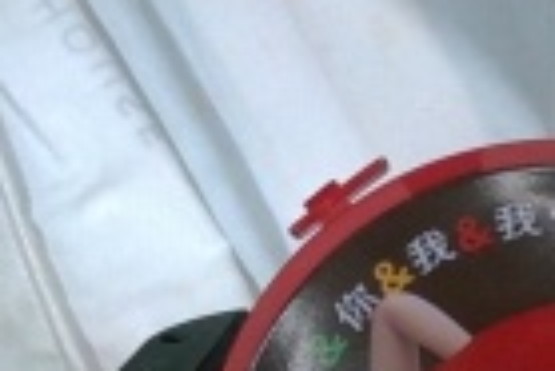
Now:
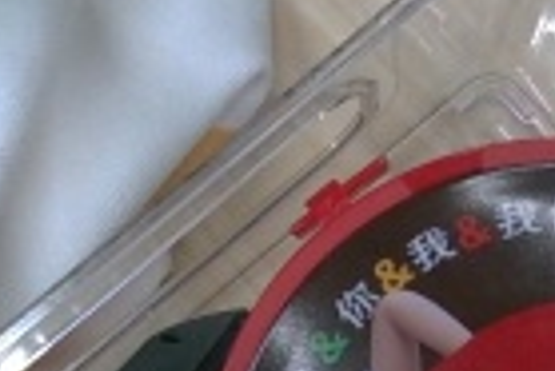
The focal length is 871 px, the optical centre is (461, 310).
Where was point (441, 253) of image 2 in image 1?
moved
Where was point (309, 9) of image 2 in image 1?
out of view
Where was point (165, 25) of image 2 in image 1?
out of view
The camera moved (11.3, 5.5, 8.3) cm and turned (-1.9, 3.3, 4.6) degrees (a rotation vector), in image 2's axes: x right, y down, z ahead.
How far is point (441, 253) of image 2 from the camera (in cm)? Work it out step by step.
In image 1: it moved, so can't triangulate
Estimated depth: about 7.5 cm
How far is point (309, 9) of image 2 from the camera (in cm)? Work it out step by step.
In image 1: out of view, so can't triangulate
Estimated depth: about 18.5 cm
